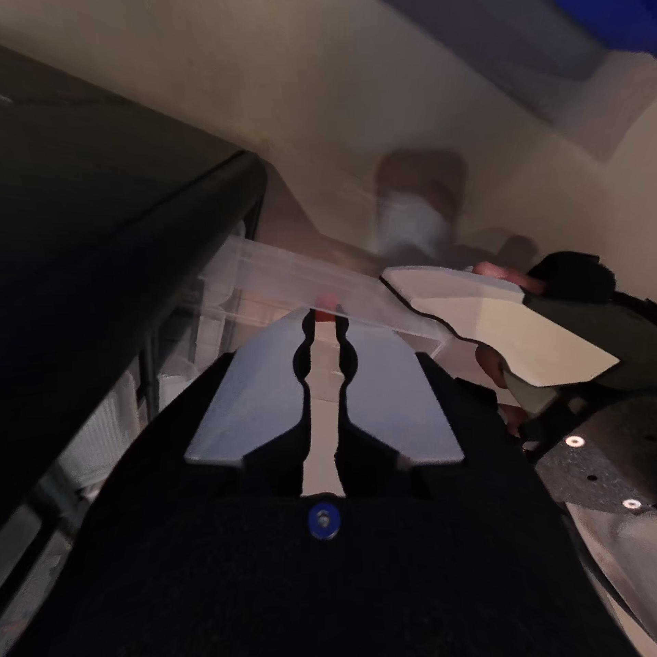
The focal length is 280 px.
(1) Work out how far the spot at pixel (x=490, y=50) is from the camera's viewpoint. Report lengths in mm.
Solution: The depth is 125 mm.
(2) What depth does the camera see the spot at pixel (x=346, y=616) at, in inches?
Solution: Approximately 1.5 in.
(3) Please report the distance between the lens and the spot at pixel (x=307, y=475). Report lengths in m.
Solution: The spot at pixel (x=307, y=475) sits about 0.439 m away.
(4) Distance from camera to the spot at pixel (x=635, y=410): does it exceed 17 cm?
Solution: no
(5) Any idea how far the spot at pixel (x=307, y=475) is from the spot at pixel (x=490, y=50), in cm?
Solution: Roughly 48.9 cm in a straight line.
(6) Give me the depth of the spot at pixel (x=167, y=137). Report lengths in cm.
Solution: I'd estimate 11.9 cm.
